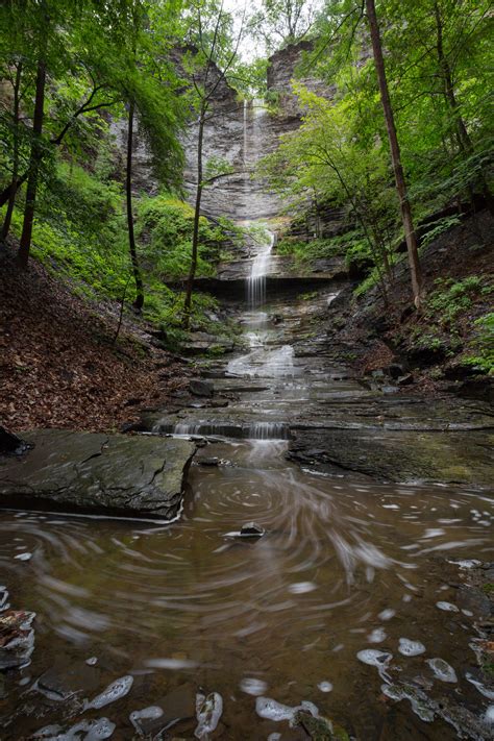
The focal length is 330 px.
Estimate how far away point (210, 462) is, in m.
4.164
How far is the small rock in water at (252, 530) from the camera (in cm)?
257.2
